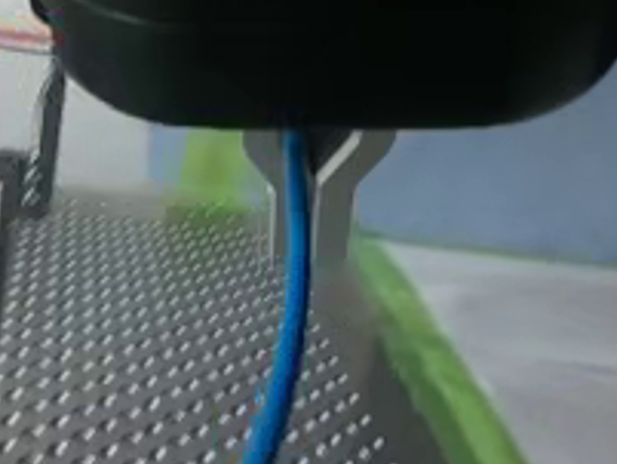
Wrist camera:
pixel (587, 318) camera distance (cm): 67.3
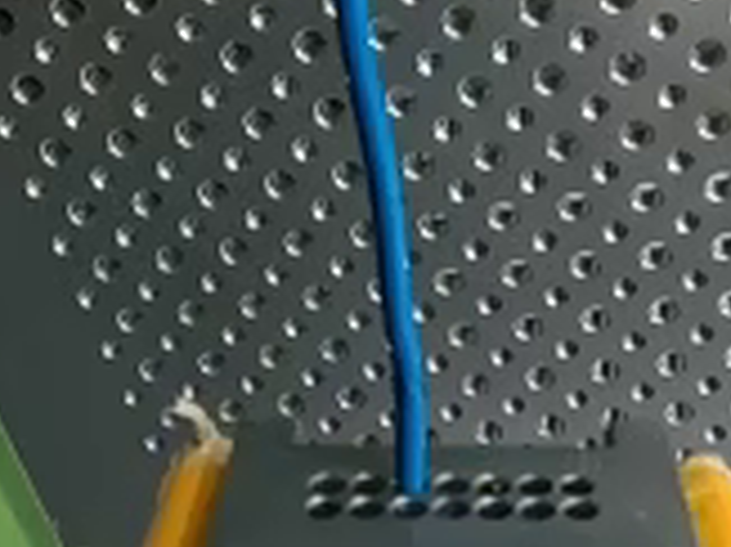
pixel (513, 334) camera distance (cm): 39.4
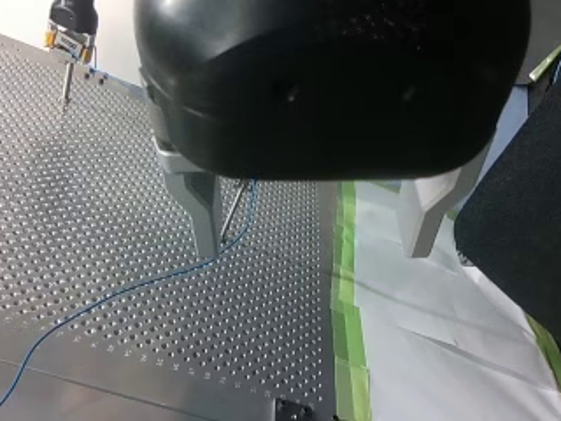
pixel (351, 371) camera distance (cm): 74.8
